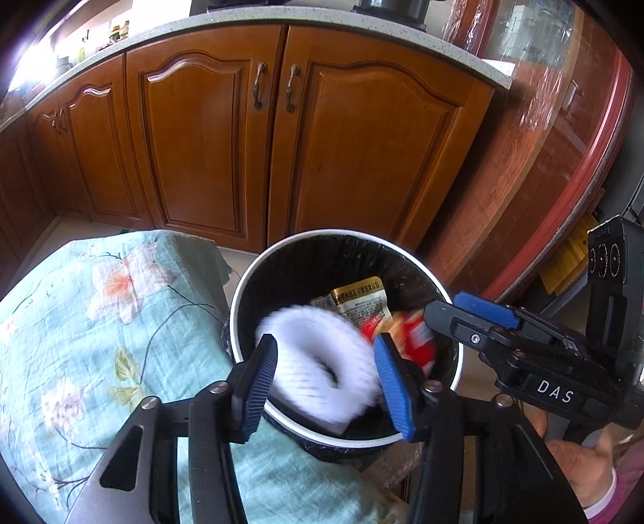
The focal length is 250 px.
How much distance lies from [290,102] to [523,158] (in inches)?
20.35

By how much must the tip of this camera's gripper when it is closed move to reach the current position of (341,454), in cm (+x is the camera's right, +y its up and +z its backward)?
(1.3, -9.7, -2.1)

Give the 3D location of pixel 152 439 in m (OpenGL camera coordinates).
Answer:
(-0.049, -0.046, -0.046)

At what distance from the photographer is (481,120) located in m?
0.39

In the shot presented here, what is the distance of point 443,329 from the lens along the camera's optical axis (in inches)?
5.14

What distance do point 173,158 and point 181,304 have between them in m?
0.58

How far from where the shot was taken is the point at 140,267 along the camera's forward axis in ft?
0.67

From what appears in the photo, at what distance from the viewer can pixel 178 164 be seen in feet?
1.83

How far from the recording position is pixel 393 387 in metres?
0.08

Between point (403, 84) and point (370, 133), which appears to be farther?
point (370, 133)

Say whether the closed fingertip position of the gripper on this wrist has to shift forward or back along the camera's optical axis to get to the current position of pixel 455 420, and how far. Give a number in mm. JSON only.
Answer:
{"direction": "back", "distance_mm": 75}

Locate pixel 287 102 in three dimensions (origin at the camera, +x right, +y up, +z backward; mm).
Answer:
(-77, 361, -421)

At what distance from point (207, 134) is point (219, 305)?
484 millimetres

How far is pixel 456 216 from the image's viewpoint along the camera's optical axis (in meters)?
0.65

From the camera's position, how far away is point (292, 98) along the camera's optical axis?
42.5 cm

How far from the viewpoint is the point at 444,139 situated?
1.486 feet

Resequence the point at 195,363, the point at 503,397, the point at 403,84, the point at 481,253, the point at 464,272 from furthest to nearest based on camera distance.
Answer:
the point at 464,272, the point at 481,253, the point at 403,84, the point at 195,363, the point at 503,397

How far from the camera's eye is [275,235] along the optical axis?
73.8cm

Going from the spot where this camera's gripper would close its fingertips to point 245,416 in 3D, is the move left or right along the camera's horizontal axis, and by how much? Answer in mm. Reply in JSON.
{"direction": "left", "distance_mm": 25}

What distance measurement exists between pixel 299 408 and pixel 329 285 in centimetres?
14.9

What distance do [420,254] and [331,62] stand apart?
2.138 feet

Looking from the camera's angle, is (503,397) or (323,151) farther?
(323,151)

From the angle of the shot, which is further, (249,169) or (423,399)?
(249,169)

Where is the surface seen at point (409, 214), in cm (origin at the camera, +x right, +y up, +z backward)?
(22.5, 16.7, -62.8)

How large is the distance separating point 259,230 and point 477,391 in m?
0.91

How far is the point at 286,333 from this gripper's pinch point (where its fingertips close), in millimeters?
66

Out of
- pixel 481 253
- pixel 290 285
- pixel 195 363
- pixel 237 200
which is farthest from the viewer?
pixel 237 200
